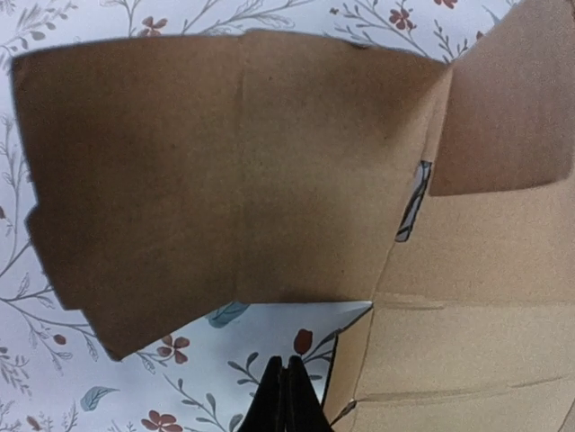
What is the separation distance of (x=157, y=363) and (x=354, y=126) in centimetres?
12.1

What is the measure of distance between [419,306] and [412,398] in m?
0.048

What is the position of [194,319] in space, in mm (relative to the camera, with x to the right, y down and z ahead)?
(-35, 42, 112)

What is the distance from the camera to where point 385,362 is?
0.116 meters

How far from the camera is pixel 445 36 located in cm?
11.7

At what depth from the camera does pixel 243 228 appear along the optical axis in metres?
0.096

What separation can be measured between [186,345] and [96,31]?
0.151m

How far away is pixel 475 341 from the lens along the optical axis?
0.116 meters

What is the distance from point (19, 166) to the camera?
0.111 meters

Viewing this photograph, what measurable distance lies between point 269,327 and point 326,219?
0.052 metres

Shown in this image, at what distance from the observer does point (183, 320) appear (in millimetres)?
109

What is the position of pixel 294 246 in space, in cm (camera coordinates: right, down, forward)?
(0.3, 1.1, 10.0)

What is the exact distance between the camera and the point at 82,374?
113 mm

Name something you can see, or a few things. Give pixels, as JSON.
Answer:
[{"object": "paper box", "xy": [234, 171]}]

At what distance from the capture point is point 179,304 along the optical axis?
104 mm
